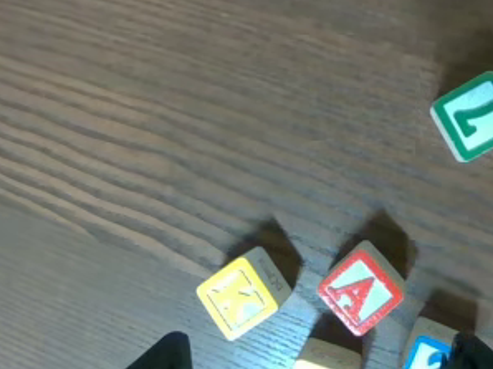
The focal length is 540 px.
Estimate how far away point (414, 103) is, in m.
0.26
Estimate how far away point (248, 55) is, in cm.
27.7
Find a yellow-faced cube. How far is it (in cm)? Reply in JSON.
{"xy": [245, 292], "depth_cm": 24.9}
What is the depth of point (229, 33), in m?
0.28
